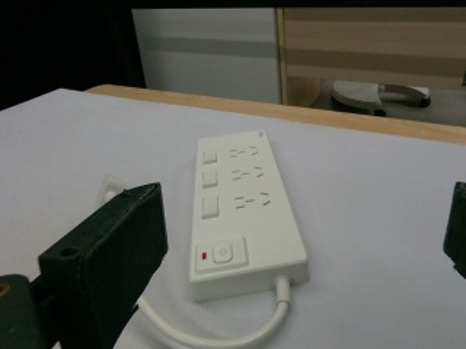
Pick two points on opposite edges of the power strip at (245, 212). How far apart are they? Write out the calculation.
True size ≈ 8.3 cm
Endpoints: (193, 221), (289, 205)
Size in pixels = sqrt((289 - 193)^2 + (221 - 205)^2) = 97 px
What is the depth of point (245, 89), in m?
1.593
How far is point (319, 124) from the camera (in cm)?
49.7
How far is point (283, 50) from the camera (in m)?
1.454
